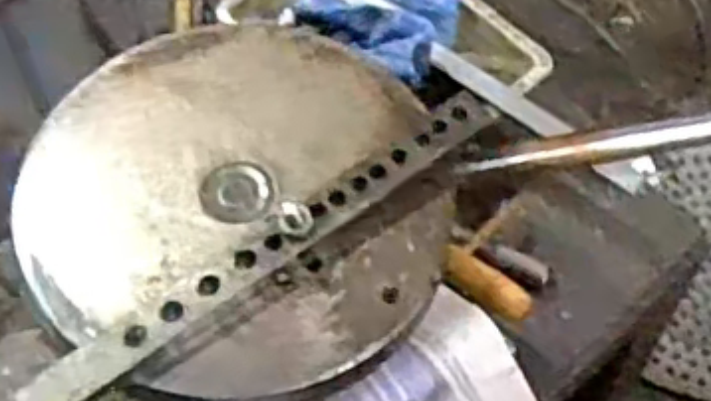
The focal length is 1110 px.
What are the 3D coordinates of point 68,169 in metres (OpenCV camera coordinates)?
(-0.127, -0.014, 0.498)

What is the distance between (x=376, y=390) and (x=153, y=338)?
0.440ft

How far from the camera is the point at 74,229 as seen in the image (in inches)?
18.96

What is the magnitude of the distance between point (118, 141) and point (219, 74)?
0.193 ft

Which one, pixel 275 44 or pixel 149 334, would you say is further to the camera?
pixel 275 44

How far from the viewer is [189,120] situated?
51.6cm

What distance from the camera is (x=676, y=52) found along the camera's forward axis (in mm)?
1569

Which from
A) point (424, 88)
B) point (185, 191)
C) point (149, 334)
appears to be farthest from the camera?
point (424, 88)

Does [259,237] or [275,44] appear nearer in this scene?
[259,237]

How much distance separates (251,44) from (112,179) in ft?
0.317

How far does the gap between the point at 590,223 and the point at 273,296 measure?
0.830 feet

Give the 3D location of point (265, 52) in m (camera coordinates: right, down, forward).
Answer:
(-0.043, -0.071, 0.535)

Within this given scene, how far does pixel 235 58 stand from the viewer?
53.5 centimetres

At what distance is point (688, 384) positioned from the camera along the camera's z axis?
1.361 metres

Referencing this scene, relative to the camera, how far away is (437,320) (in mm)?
551

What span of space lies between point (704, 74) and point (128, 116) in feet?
4.011

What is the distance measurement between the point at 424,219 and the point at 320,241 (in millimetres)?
47

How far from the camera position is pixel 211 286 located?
1.514 feet

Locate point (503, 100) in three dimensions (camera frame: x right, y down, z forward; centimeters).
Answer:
(8.4, -5.7, 63.0)

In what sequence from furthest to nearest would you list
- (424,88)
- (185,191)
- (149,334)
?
(424,88) > (185,191) > (149,334)

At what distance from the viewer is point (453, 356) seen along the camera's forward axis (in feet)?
1.815

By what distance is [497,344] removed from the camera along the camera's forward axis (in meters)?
0.566

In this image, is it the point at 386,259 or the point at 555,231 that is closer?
the point at 386,259
